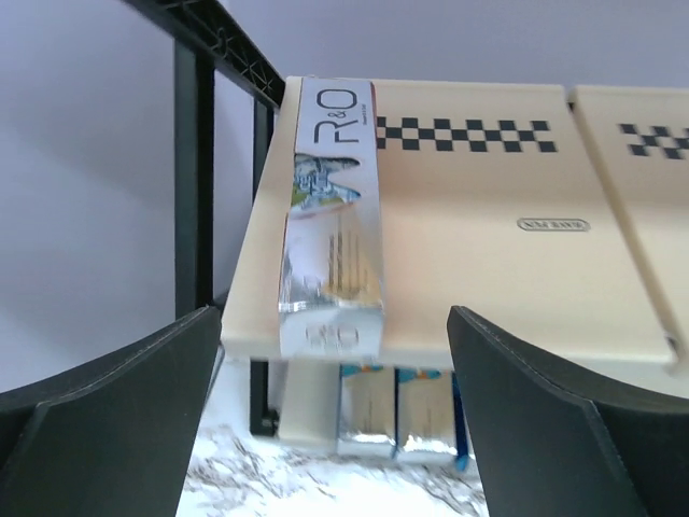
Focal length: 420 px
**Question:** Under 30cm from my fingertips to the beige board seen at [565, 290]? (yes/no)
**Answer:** Yes

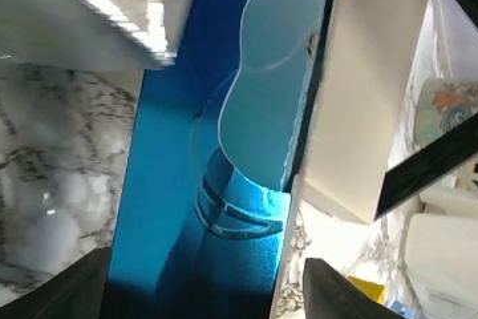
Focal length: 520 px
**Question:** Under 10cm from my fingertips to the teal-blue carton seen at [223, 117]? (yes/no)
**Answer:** Yes

